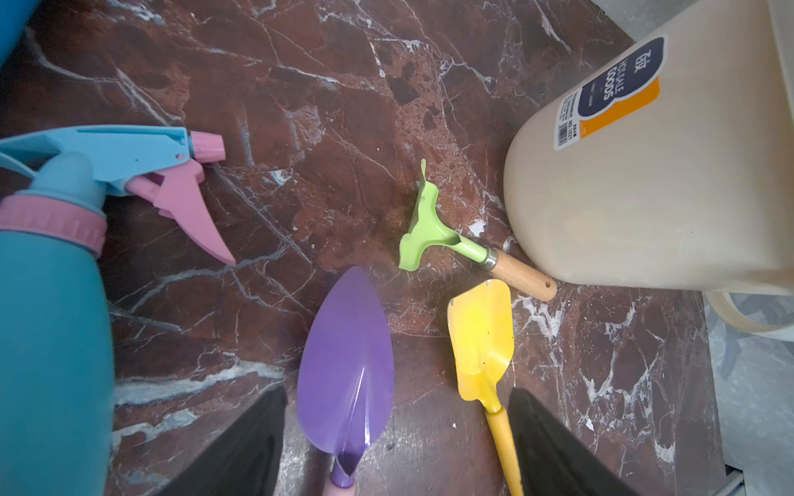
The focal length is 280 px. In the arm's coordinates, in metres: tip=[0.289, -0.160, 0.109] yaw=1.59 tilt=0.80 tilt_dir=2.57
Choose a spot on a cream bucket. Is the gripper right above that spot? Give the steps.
Cream bucket: at (644, 201)
Where the gripper would land: (331, 360)
Gap right in the picture ≈ 0.164 m
Gap up in the picture ≈ 0.087 m
Picture right, in the arm's axes = (cos(yaw), sin(yaw)) = (cos(1.59), sin(1.59)) = (-0.019, 1.000)
Picture up, in the arm's axes = (-sin(yaw), cos(yaw)) = (-1.000, -0.019)
Move = gap right × picture right + gap up × picture up = 0.164 × (-0.019, 1.000) + 0.087 × (-1.000, -0.019) = (-0.090, 0.162) m
New position = tip + move = (0.289, -0.160) + (-0.090, 0.162) = (0.199, 0.002) m
Length of the move = √((-0.090)² + 0.162²) = 0.185 m
Lined up (within 0.02 m)? 0.185 ≥ 0.02, so no
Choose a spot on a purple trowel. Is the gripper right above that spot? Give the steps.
Purple trowel: at (343, 364)
Where the gripper would land: (331, 360)
Gap right in the picture ≈ 0.008 m
Gap up in the picture ≈ -0.003 m
Picture right, in the arm's axes = (cos(yaw), sin(yaw)) = (cos(1.59), sin(1.59)) = (-0.019, 1.000)
Picture up, in the arm's axes = (-sin(yaw), cos(yaw)) = (-1.000, -0.019)
Move = gap right × picture right + gap up × picture up = 0.008 × (-0.019, 1.000) + (-0.003) × (-1.000, -0.019) = (0.003, 0.008) m
New position = tip + move = (0.289, -0.160) + (0.003, 0.008) = (0.292, -0.152) m
Length of the move = √(0.003² + 0.008²) = 0.009 m
Lined up (within 0.02 m)? 0.009 < 0.02, so yes
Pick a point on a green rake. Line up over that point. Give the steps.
Green rake: at (426, 222)
Where the gripper would land: (331, 360)
Gap right in the picture ≈ 0.076 m
Gap up in the picture ≈ 0.087 m
Picture right, in the arm's axes = (cos(yaw), sin(yaw)) = (cos(1.59), sin(1.59)) = (-0.019, 1.000)
Picture up, in the arm's axes = (-sin(yaw), cos(yaw)) = (-1.000, -0.019)
Move = gap right × picture right + gap up × picture up = 0.076 × (-0.019, 1.000) + 0.087 × (-1.000, -0.019) = (-0.088, 0.074) m
New position = tip + move = (0.289, -0.160) + (-0.088, 0.074) = (0.201, -0.086) m
Length of the move = √((-0.088)² + 0.074²) = 0.115 m
Lined up to begin with (within 0.02 m)? 0.115 ≥ 0.02, so no
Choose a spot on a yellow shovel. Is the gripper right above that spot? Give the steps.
Yellow shovel: at (481, 335)
Where the gripper would land: (331, 360)
Gap right in the picture ≈ 0.134 m
Gap up in the picture ≈ 0.003 m
Picture right, in the arm's axes = (cos(yaw), sin(yaw)) = (cos(1.59), sin(1.59)) = (-0.019, 1.000)
Picture up, in the arm's axes = (-sin(yaw), cos(yaw)) = (-1.000, -0.019)
Move = gap right × picture right + gap up × picture up = 0.134 × (-0.019, 1.000) + 0.003 × (-1.000, -0.019) = (-0.006, 0.134) m
New position = tip + move = (0.289, -0.160) + (-0.006, 0.134) = (0.283, -0.026) m
Length of the move = √((-0.006)² + 0.134²) = 0.134 m
Lined up (within 0.02 m)? 0.134 ≥ 0.02, so no
